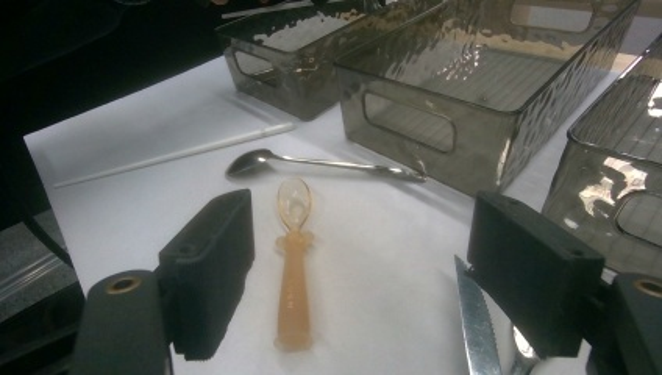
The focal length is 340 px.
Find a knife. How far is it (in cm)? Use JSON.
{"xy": [476, 321], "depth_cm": 17.3}
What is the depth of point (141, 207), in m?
0.30
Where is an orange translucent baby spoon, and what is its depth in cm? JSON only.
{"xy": [295, 200], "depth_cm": 27.8}
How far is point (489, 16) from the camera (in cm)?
40.9
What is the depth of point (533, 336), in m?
0.08
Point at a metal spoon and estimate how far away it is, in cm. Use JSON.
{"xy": [256, 157], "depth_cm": 32.0}
